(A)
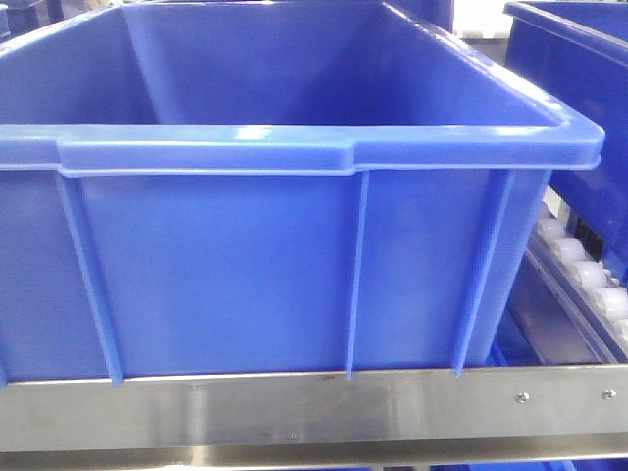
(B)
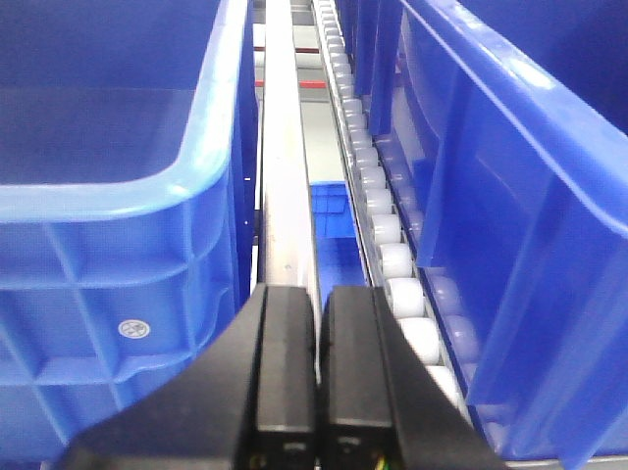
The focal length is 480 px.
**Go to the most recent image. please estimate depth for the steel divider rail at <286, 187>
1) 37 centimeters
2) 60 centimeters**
1) 37 centimeters

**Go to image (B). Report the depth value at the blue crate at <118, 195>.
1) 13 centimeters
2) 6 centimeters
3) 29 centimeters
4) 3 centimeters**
1) 13 centimeters

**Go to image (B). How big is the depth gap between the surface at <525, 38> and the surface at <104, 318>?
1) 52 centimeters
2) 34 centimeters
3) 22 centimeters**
2) 34 centimeters

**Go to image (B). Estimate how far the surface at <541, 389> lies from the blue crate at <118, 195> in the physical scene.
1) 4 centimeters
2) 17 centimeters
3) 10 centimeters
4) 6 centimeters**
2) 17 centimeters

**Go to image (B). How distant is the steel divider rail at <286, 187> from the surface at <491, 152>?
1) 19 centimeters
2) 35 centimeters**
1) 19 centimeters

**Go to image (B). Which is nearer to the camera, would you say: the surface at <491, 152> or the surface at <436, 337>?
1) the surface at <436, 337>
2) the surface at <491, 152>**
2) the surface at <491, 152>

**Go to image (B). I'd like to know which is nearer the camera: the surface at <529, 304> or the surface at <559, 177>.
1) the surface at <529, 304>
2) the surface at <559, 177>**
2) the surface at <559, 177>

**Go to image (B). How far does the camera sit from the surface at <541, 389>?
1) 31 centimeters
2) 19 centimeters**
2) 19 centimeters

